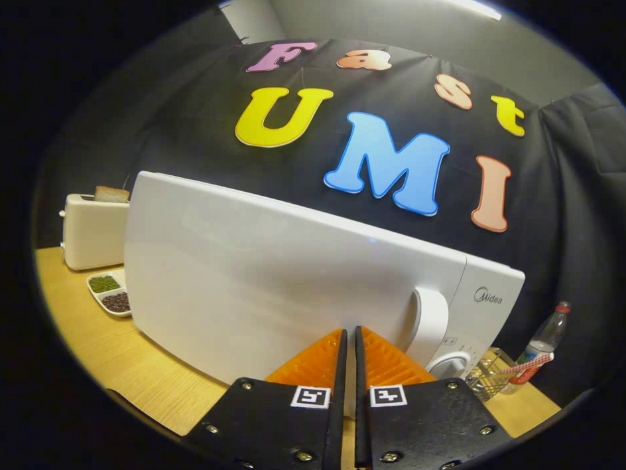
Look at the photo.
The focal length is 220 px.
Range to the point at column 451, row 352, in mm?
111 mm

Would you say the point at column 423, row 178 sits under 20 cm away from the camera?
nope

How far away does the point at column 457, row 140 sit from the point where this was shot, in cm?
53.5 cm

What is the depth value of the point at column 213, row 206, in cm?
13.7 cm

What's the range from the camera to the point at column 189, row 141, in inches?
25.4 in

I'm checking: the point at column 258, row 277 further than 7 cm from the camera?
yep

